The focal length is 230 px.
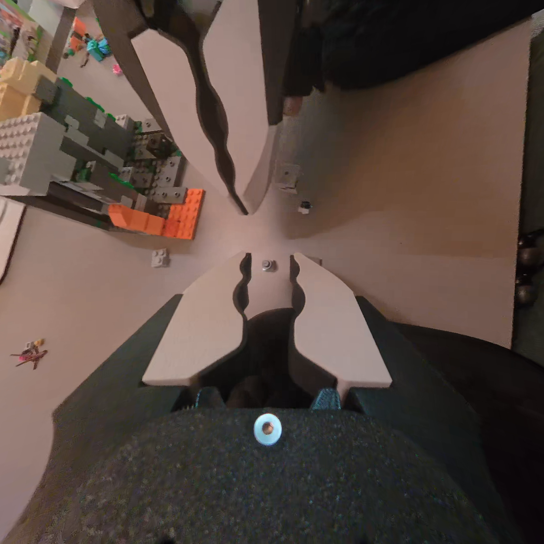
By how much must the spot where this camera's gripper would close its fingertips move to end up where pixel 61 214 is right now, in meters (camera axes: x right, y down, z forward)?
(-0.189, -0.042, 0.063)

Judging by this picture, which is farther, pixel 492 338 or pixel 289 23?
pixel 492 338

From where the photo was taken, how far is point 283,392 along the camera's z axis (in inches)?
5.37

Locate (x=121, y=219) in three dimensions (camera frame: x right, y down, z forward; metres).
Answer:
(-0.129, -0.045, 0.196)

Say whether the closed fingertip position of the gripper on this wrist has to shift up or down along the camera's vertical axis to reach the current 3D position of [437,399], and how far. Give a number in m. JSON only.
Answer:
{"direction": "down", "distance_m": 0.042}

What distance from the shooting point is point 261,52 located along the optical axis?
0.090 meters

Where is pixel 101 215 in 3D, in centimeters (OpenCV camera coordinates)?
(-18.0, -6.0, 24.2)

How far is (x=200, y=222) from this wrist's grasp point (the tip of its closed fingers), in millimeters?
97

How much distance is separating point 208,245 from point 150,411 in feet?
0.518

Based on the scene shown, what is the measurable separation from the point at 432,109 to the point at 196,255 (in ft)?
0.673

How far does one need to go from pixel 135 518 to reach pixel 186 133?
0.143 meters

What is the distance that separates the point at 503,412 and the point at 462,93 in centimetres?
18.6

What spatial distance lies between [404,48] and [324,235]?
134 mm

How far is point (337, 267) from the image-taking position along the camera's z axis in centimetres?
15.8

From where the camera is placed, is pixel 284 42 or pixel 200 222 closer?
pixel 284 42

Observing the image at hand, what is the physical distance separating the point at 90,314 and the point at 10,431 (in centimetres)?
15.9

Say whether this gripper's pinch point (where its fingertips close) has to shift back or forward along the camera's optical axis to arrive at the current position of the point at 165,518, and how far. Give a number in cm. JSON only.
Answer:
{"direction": "back", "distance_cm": 10.6}

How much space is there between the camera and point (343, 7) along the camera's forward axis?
0.557ft

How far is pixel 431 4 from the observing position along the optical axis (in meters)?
0.145

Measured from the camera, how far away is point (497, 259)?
0.127 meters

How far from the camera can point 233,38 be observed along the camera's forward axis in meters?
0.090

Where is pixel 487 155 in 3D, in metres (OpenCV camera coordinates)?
(0.130, -0.070, 0.138)

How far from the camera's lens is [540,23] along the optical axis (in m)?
0.143

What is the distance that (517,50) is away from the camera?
0.142 m

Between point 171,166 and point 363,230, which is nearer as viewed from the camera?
point 363,230

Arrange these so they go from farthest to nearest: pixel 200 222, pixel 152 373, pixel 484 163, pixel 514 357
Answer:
pixel 200 222 → pixel 484 163 → pixel 514 357 → pixel 152 373

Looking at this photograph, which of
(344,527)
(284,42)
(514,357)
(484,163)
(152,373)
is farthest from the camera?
(484,163)
